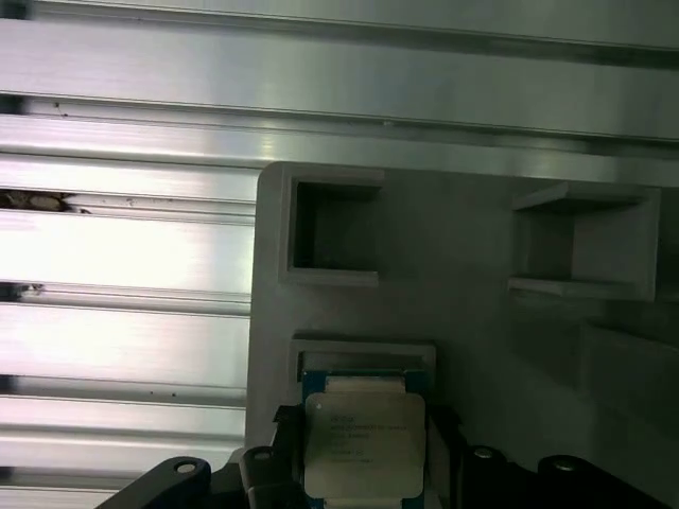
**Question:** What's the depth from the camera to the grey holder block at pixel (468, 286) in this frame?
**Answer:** Somewhere near 6.9 in.

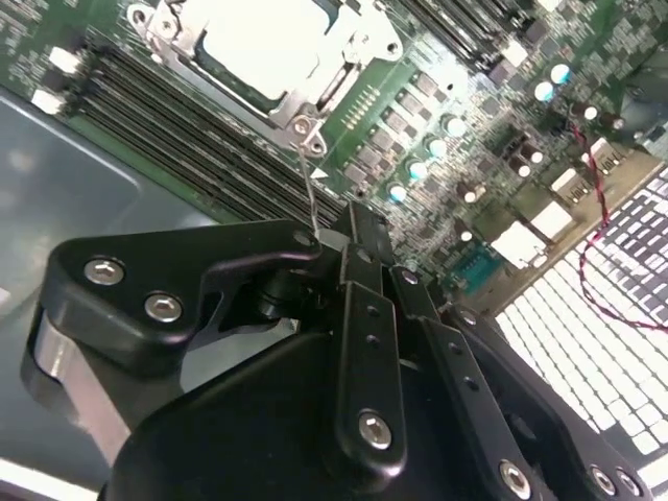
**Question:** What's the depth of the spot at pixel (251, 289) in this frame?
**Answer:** Somewhere near 4.2 in.

